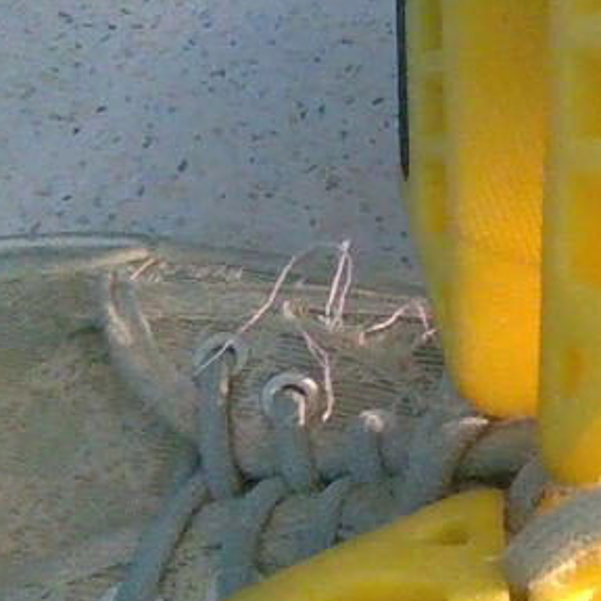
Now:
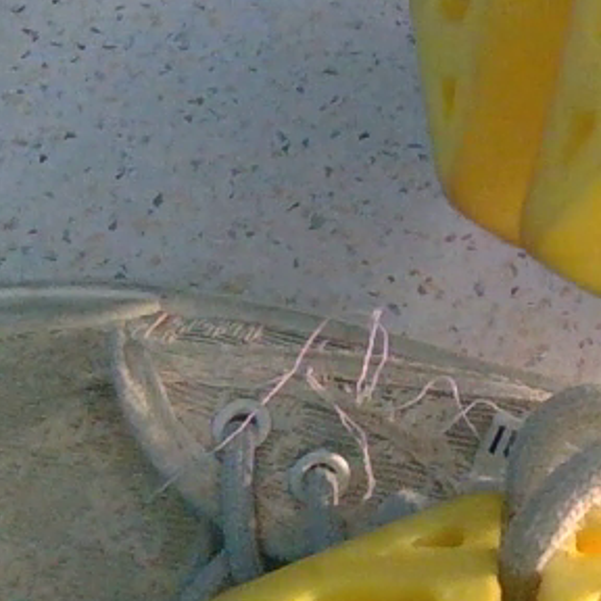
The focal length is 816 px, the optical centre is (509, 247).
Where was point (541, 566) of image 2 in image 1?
moved
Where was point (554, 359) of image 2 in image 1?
hidden
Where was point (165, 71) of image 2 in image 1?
[190, 47]
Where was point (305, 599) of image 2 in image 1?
on the gripper
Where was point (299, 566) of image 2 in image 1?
on the gripper
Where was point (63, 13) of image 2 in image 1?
out of view
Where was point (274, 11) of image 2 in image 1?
out of view
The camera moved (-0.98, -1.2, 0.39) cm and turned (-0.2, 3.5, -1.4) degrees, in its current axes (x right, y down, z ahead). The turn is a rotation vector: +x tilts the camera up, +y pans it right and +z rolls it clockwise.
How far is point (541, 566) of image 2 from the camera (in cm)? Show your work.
In image 1: it moved, so can't triangulate
Depth by eye ≈ 7.5 cm
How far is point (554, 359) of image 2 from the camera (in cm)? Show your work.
In image 1: hidden, so can't triangulate
Depth by eye ≈ 18.6 cm
